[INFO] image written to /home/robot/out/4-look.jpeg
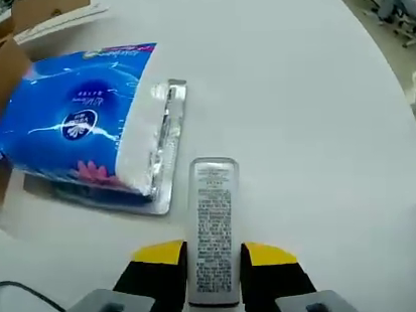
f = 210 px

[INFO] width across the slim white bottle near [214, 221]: 26 millimetres
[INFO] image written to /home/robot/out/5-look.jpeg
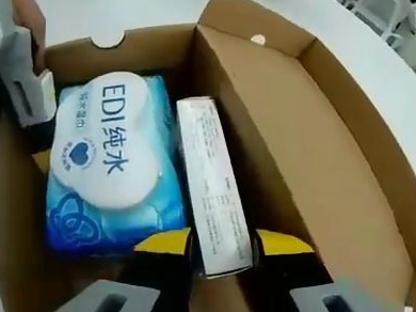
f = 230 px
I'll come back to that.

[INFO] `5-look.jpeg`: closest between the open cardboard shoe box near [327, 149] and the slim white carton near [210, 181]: the slim white carton
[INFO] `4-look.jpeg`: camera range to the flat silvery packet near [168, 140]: 155 millimetres
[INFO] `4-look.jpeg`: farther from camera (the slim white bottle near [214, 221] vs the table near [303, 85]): the table
